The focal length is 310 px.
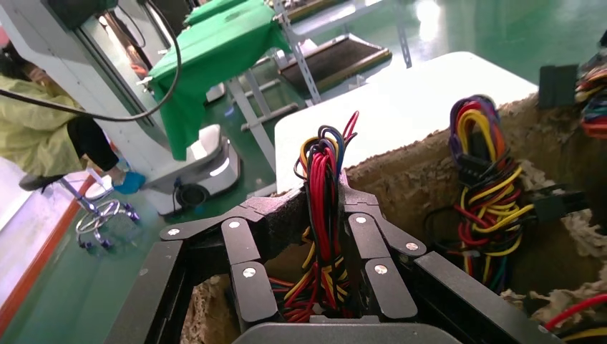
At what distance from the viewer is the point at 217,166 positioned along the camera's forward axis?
1.861 m

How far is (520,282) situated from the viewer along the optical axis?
179 mm

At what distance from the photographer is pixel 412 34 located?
2.845 metres

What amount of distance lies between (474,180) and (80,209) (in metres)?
3.233

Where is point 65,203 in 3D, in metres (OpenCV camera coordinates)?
(-2.019, 0.236, 2.593)

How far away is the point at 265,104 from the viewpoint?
2.456 metres

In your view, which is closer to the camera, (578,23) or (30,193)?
(578,23)

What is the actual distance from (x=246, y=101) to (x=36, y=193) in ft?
7.053

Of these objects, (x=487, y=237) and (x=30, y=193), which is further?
(x=30, y=193)

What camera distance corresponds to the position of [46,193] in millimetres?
2485

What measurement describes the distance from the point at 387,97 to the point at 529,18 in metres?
2.262

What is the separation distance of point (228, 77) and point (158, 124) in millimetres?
708

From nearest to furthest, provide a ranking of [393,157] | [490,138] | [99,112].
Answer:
[490,138], [393,157], [99,112]

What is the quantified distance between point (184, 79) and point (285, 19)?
18.48 inches

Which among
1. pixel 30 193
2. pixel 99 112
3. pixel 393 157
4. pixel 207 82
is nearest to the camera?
pixel 393 157

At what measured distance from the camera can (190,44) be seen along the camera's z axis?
59.12 inches

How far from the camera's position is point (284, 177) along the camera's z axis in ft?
2.293

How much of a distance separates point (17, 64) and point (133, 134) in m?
0.677

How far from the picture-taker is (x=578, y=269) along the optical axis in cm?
14.4

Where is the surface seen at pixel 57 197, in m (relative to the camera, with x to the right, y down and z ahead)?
(-2.054, 0.185, 2.554)

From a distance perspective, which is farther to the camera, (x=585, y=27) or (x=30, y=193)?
(x=30, y=193)

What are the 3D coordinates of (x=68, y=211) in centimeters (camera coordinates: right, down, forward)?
(-198.6, 30.7, 258.3)

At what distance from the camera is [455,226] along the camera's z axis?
0.208 meters
